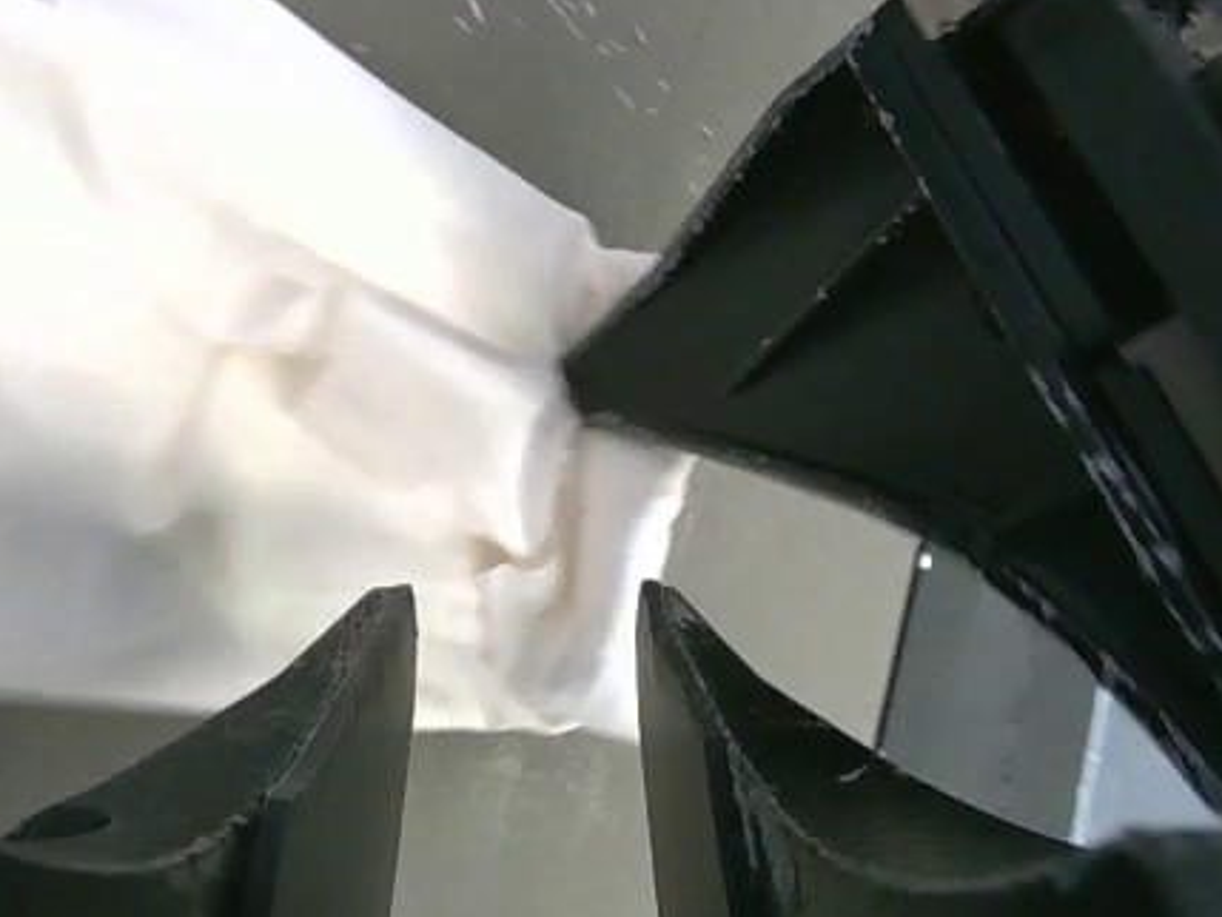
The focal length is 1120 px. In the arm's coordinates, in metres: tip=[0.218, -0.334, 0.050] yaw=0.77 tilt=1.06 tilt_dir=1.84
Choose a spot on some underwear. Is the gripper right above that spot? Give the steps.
Underwear: pixel (101, 388)
Going straight down, the gripper lands at: (366, 594)
Error right in the picture ≈ -0.043 m
Error up in the picture ≈ 0.030 m
Picture right, in the arm's axes = (cos(yaw), sin(yaw)) = (cos(0.77), sin(0.77)) = (0.718, 0.696)
Picture up, in the arm's axes = (-sin(yaw), cos(yaw)) = (-0.696, 0.718)
Move = error right × picture right + error up × picture up = -0.043 × (0.718, 0.696) + 0.030 × (-0.696, 0.718) = (-0.052, -0.008) m
Goal = tip + move = (0.218, -0.334) + (-0.052, -0.008) = (0.166, -0.342) m
Length of the move = √((-0.052)² + (-0.008)²) = 0.053 m
Lined up (within 0.02 m)? 0.053 ≥ 0.02, so no
